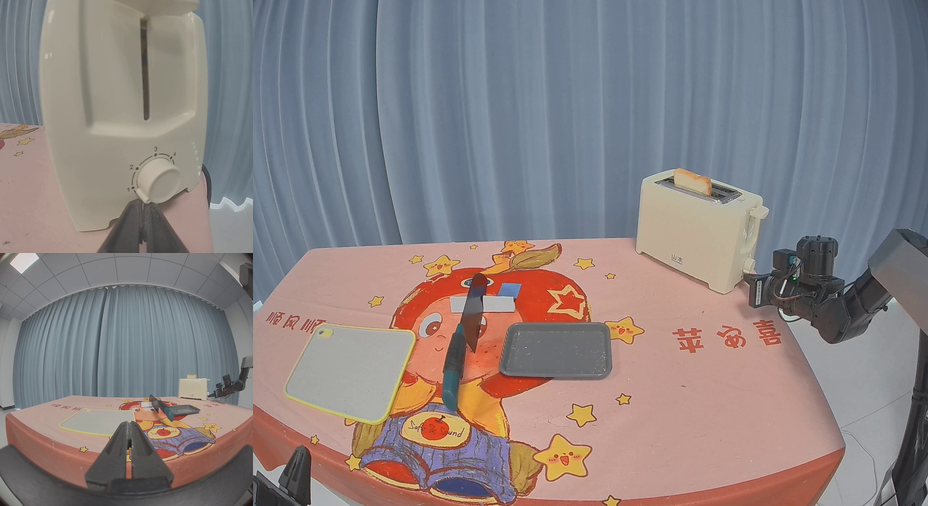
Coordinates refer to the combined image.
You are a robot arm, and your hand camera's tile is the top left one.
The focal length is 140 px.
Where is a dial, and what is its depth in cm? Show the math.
Position in the image: (157, 180)
Edge pixels: (137, 195), (177, 167)
Span in the image = sqrt((177 - 137)^2 + (195 - 167)^2) = 49 px
Real span: about 3.2 cm
Distance = focal length * real span / span in the image = 140 * 3.2 / 49 = 9.1 cm
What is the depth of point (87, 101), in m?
0.068
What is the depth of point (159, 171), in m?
0.084
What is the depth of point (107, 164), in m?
0.078
